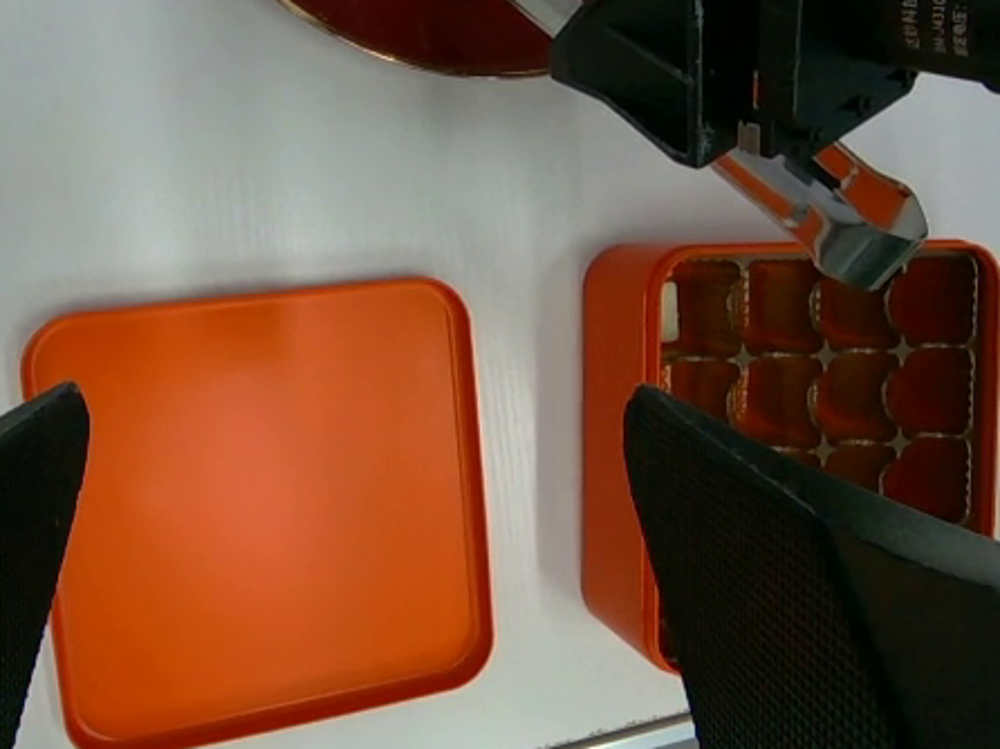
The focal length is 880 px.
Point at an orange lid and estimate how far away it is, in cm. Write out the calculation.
Location: (274, 568)
Opposite edges: (240, 297), (288, 725)
Apparent span = sqrt((288 - 240)**2 + (725 - 297)**2) = 431 px
True span ~ 18.7 cm
Distance = focal length * true span / apparent span = 880 * 18.7 / 431 = 38.2 cm
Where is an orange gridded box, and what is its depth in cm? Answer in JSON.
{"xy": [862, 384], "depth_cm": 39.7}
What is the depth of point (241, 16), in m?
0.360
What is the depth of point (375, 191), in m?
0.379
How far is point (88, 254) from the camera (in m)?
0.349
